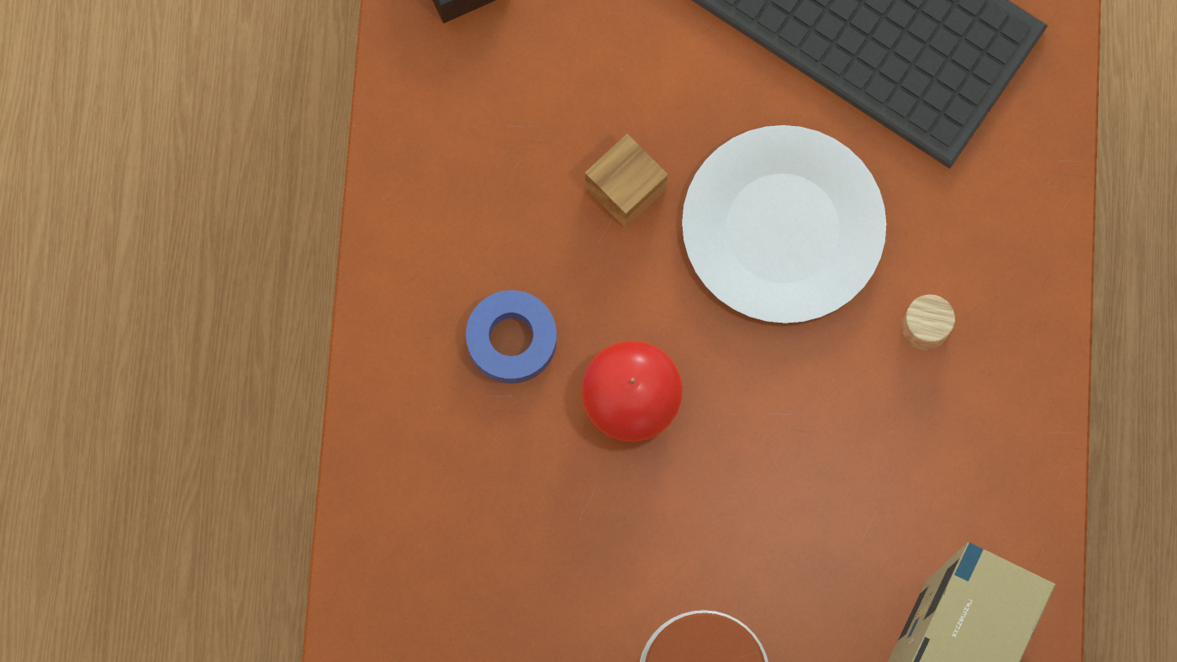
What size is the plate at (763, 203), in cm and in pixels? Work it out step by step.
True span ~ 14.7 cm
Endpoints: (712, 152), (855, 295)
Apparent span = sqrt((855 - 712)**2 + (295 - 152)**2) = 202 px
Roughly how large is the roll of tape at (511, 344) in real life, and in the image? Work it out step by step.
True span ~ 6.8 cm
Endpoints: (511, 290), (511, 383)
Apparent span = 383 - 290 = 93 px
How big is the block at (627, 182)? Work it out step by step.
True span ~ 5.0 cm
Endpoints: (601, 156), (650, 204)
Apparent span = sqrt((650 - 601)**2 + (204 - 156)**2) = 69 px
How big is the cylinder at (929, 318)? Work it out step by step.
True span ~ 4.0 cm
Endpoints: (915, 347), (940, 298)
Apparent span = sqrt((940 - 915)**2 + (347 - 298)**2) = 55 px
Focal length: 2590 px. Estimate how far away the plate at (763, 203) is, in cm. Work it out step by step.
Depth = focal length * true span / apparent span = 2590 * 14.7 / 202 = 188.5 cm
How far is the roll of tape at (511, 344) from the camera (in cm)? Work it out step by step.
Depth = focal length * true span / apparent span = 2590 * 6.8 / 93 = 189.4 cm
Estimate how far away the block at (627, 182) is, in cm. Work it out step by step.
Depth = focal length * true span / apparent span = 2590 * 5.0 / 69 = 187.7 cm
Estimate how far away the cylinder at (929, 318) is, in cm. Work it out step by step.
Depth = focal length * true span / apparent span = 2590 * 4.0 / 55 = 188.4 cm
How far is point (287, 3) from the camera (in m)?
2.622
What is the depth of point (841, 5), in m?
1.907
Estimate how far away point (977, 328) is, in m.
1.873
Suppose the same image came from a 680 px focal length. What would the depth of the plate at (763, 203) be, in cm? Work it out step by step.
Depth = focal length * true span / apparent span = 680 * 14.7 / 202 = 49.5 cm
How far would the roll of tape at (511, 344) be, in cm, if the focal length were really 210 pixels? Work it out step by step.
Depth = focal length * true span / apparent span = 210 * 6.8 / 93 = 15.4 cm
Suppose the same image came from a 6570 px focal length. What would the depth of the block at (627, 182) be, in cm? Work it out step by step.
Depth = focal length * true span / apparent span = 6570 * 5.0 / 69 = 476.1 cm
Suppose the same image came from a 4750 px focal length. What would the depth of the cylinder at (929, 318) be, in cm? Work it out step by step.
Depth = focal length * true span / apparent span = 4750 * 4.0 / 55 = 345.5 cm
